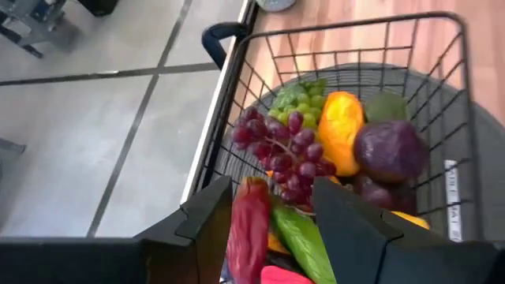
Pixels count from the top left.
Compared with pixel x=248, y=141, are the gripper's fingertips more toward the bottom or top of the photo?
Bottom.

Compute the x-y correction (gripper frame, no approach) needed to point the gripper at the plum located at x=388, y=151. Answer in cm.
10.7 centimeters right and 2.7 centimeters down.

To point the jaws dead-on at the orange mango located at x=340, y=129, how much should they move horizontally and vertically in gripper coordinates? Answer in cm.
8.5 centimeters right and 2.6 centimeters down.

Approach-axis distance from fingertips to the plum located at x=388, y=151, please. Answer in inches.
Approximately 4.3 inches.

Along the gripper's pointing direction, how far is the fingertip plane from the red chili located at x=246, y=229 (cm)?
Approximately 9.5 centimeters.

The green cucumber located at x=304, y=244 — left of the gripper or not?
Nope.

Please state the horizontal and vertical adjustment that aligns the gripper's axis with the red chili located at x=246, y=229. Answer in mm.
18 millimeters left and 96 millimeters down.

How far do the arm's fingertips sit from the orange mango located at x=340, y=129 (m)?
Approximately 0.197 meters.

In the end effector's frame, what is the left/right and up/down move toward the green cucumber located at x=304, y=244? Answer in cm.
3.0 centimeters right and 9.1 centimeters down.

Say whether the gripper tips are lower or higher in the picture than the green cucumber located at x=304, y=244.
Higher.

